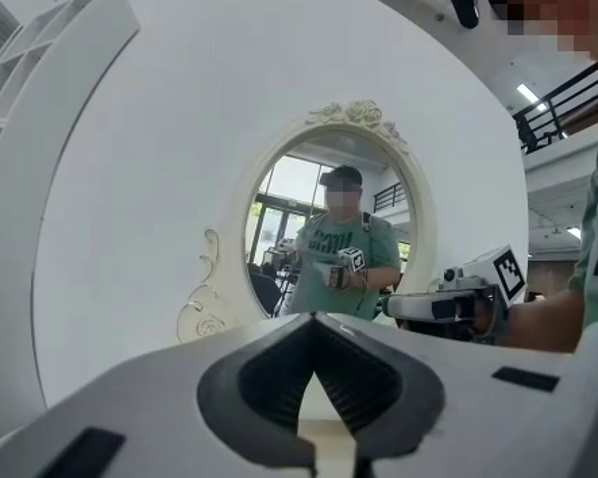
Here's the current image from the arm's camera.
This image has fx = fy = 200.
Please determine how far apart point column 467, row 85 and point column 201, row 270 are. (Unit: cm) Just the number.
123.4
Is it the case that point column 467, row 85 lies farther from the camera than point column 164, row 50? True or false?
true
What distance separates point column 385, row 201 from the camera (cm)? Just the number.
53.3
In the actual world, point column 164, row 50 is how far from point column 321, row 290 (cm)? Just the number.
95.9
Need depth of point column 465, row 274 from the camera. (Unit: cm) Just the number.
23.7
distance point column 398, row 92 and point column 385, row 201
(Unit: cm) Just the number.
36.9
how far away is point column 398, row 92 from the camera in this shot
(Unit: cm) Just the number.
50.7
When you look at this picture and think about how far things are from the camera, which would you say is nearer, point column 201, row 270 or point column 321, row 290?
point column 201, row 270
